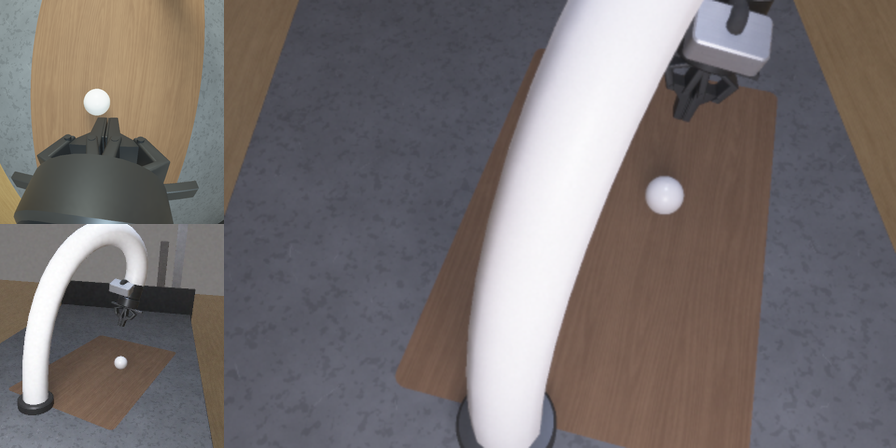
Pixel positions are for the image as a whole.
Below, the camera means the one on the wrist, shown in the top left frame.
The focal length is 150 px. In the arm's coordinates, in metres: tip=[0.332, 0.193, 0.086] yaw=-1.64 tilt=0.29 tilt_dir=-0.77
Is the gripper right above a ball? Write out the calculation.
Ball: pixel (96, 102)
Spot straight below the gripper: (100, 103)
Offset right in the picture ≈ -0.005 m
Offset up in the picture ≈ 0.003 m
Picture right, in the arm's axes = (cos(yaw), sin(yaw)) = (cos(-1.64), sin(-1.64)) = (-0.069, -0.998)
Picture up, in the arm's axes = (-sin(yaw), cos(yaw)) = (0.998, -0.069)
Move = offset right × picture right + offset up × picture up = -0.005 × (-0.069, -0.998) + 0.003 × (0.998, -0.069) = (0.003, 0.005) m
Goal = tip + move = (0.332, 0.193) + (0.003, 0.005) = (0.335, 0.198) m
Distance to move = √(0.003² + 0.005²) = 0.006 m
Lined up (within 0.02 m)? 0.006 < 0.02, so yes
